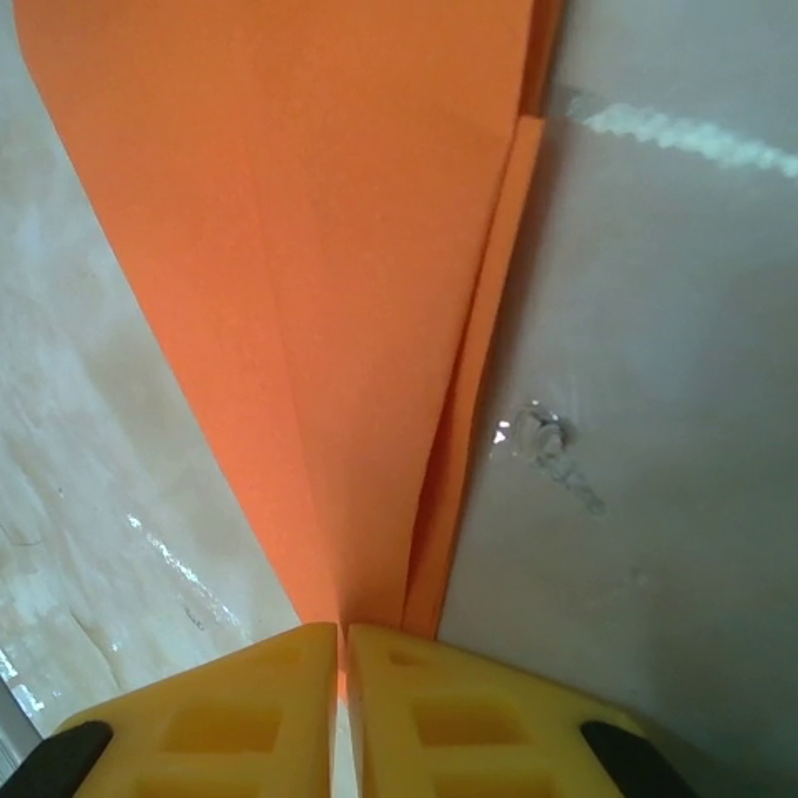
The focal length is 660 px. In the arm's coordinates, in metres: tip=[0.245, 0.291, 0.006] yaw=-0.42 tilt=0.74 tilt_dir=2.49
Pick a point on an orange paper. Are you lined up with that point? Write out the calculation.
Orange paper: pixel (303, 170)
Going straight down, the gripper lands at: (353, 651)
Gap right in the picture ≈ -0.002 m
Gap up in the picture ≈ 0.066 m
Picture right, in the arm's axes = (cos(yaw), sin(yaw)) = (cos(-0.42), sin(-0.42)) = (0.913, -0.408)
Picture up, in the arm's axes = (-sin(yaw), cos(yaw)) = (0.408, 0.913)
Move = gap right * picture right + gap up * picture up = -0.002 * (0.913, -0.408) + 0.066 * (0.408, 0.913) = (0.025, 0.061) m
Target = tip + move = (0.245, 0.291) + (0.025, 0.061) = (0.270, 0.352) m
Length of the move = sqrt(0.025^2 + 0.061^2) = 0.066 m
Lined up (within 0.02 m)? 0.066 >= 0.02, so no
